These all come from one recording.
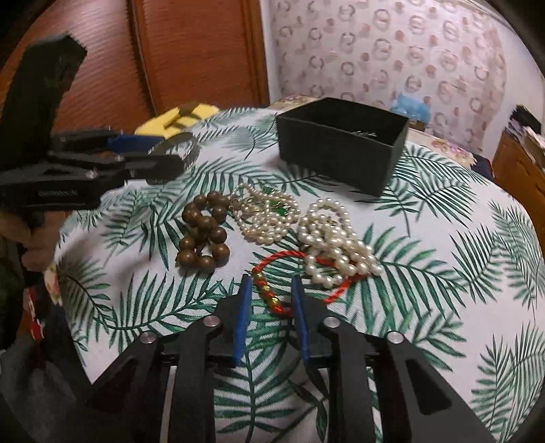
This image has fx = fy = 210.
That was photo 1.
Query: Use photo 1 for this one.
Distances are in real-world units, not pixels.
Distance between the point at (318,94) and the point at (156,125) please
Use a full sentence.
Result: The estimated distance from the point at (156,125) to the point at (318,94) is 1.839 m.
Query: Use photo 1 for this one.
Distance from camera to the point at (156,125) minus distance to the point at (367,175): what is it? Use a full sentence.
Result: Depth-wise, the point at (156,125) exceeds the point at (367,175) by 0.370 m.
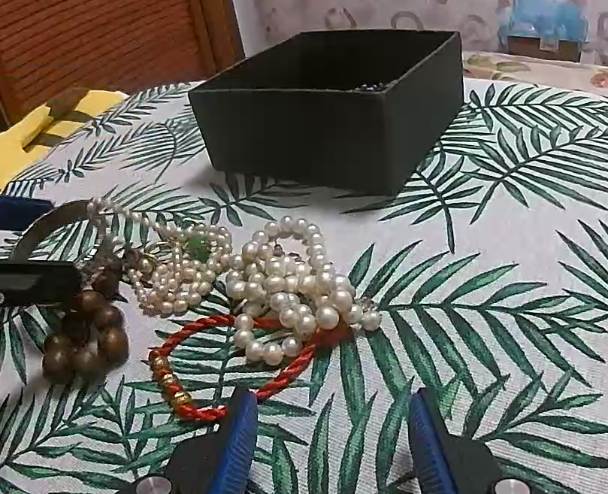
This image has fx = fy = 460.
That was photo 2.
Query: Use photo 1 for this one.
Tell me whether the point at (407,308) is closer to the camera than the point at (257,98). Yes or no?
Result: Yes
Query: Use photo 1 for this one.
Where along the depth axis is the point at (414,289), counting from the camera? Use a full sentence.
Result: The depth of the point at (414,289) is 0.121 m.
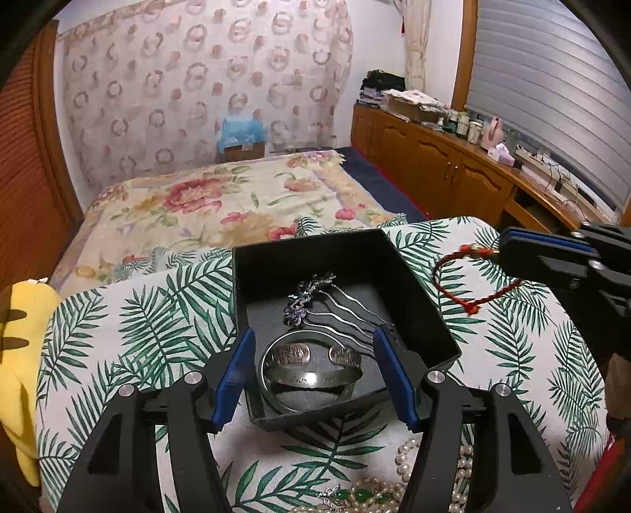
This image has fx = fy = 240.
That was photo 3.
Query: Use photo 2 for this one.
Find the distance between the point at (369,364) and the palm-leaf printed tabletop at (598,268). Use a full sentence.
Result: The point at (369,364) and the palm-leaf printed tabletop at (598,268) sit about 0.106 m from each other.
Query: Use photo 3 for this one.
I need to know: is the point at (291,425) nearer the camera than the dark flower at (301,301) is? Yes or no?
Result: Yes
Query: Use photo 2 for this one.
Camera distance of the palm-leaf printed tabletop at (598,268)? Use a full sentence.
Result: The photo places the palm-leaf printed tabletop at (598,268) at a depth of 0.166 m.
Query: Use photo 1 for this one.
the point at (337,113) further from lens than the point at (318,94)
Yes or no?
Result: No
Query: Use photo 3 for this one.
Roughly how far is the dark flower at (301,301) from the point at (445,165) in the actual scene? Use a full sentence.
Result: Measured point to point, the dark flower at (301,301) and the point at (445,165) are 1.433 m apart.
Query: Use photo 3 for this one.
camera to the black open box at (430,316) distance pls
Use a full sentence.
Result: From where the picture was taken, the black open box at (430,316) is about 0.153 m away.
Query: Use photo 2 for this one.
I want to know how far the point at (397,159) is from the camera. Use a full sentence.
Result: The camera is separated from the point at (397,159) by 0.222 m.
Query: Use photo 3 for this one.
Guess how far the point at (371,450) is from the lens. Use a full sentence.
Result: The estimated depth of the point at (371,450) from the camera is 0.129 m.
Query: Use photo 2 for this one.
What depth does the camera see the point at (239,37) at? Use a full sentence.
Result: In camera coordinates, the point at (239,37) has a depth of 2.318 m.
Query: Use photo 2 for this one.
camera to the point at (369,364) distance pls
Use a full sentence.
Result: The z-distance from the camera to the point at (369,364) is 0.156 m.
